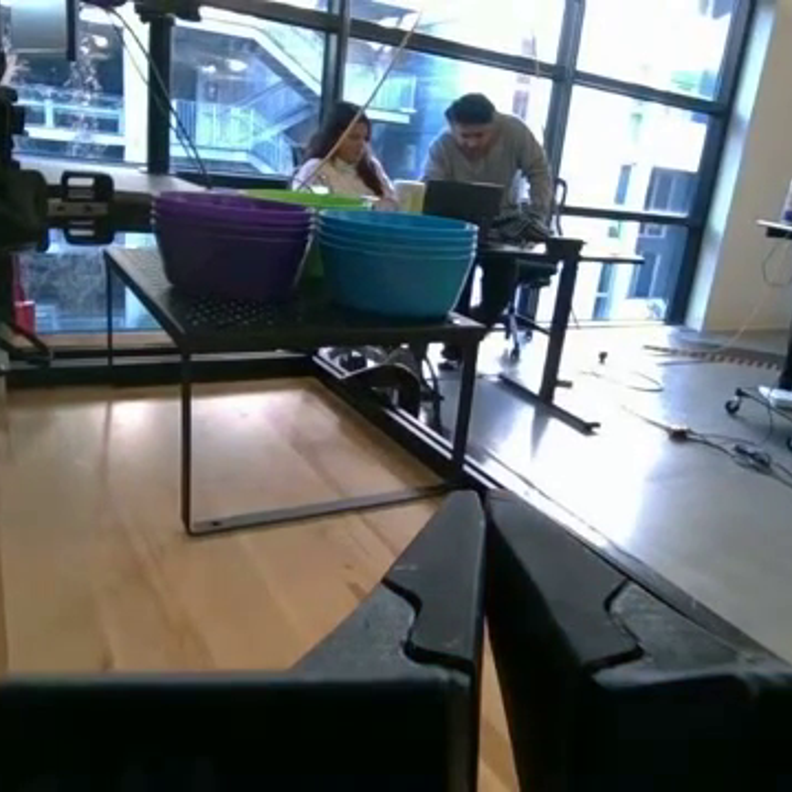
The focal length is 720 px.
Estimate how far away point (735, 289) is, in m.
4.784
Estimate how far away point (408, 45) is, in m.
3.638
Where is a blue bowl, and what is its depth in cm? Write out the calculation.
Position in the image: (403, 287)
Endpoints: (326, 280), (460, 289)
Apparent size = sqrt((460 - 326)^2 + (289 - 280)^2) = 134 px
Actual size: about 9.6 cm
Depth = focal length * actual size / apparent size = 720 * 9.6 / 134 = 51.6 cm
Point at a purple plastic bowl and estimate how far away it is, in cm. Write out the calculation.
Position in the image: (223, 267)
Endpoints: (162, 264), (299, 269)
Apparent size = sqrt((299 - 162)^2 + (269 - 264)^2) = 137 px
Actual size: about 9.7 cm
Depth = focal length * actual size / apparent size = 720 * 9.7 / 137 = 51.0 cm
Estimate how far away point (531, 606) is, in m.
0.076
